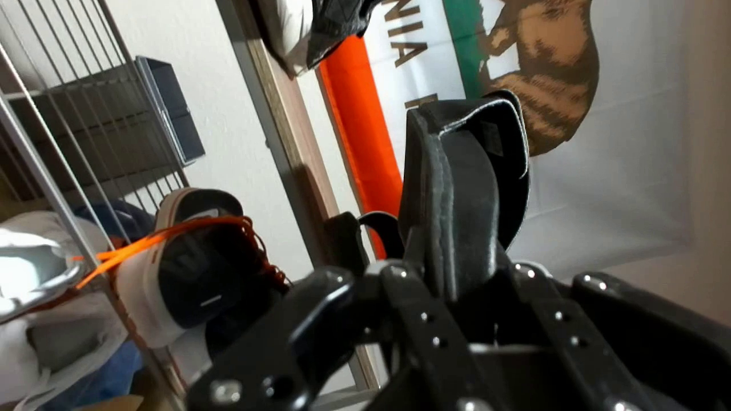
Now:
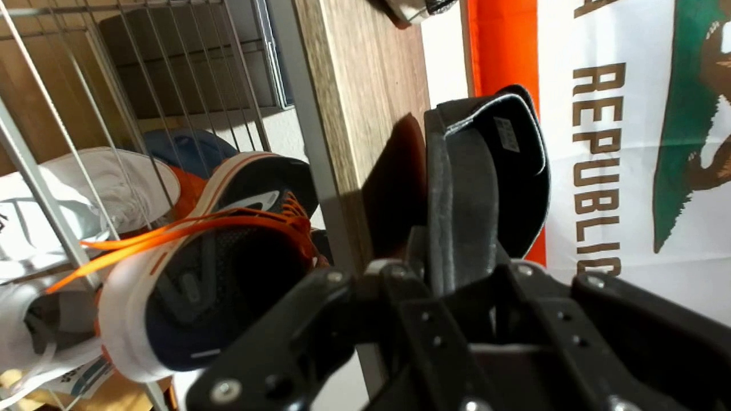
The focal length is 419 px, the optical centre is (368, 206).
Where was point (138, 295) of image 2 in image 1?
[149, 276]
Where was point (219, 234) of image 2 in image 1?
[192, 232]
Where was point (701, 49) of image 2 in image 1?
[478, 79]
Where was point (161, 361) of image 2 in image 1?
[176, 322]
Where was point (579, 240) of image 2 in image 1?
hidden
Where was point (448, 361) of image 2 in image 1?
on the gripper
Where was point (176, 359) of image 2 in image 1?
[188, 312]
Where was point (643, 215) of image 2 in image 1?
hidden
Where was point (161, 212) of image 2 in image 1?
hidden
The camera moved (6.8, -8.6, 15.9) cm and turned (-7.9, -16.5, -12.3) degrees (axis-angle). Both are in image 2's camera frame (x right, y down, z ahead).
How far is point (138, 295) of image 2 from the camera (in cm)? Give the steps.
In image 1: (149, 276)
Lens distortion: small
With the camera's turn undone = (149, 276) rotated by (7.9, 16.5, 12.3) degrees = (283, 183)
Disparity in x = 283 - 138 = 145 px
Pixels from centre = 283 - 368 = -85 px
Depth = (focal length * move right - pixels from centre * move ahead) / disparity = (419 * 6.8 - (-85) * 15.9) / 145 = (2849.2 - (-1351.5)) / 145 = 4200.7 / 145 = 29.0 cm
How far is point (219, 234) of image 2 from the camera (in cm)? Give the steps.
In image 1: (192, 232)
Lens distortion: small
With the camera's turn undone = (192, 232) rotated by (7.9, 16.5, 12.3) degrees = (325, 151)
Disparity in x = 325 - 219 = 106 px
Pixels from centre = 325 - 368 = -43 px
Depth = (focal length * move right - pixels from centre * move ahead) / disparity = (419 * 6.8 - (-43) * 15.9) / 106 = (2849.2 - (-683.7)) / 106 = 3532.9 / 106 = 33.3 cm
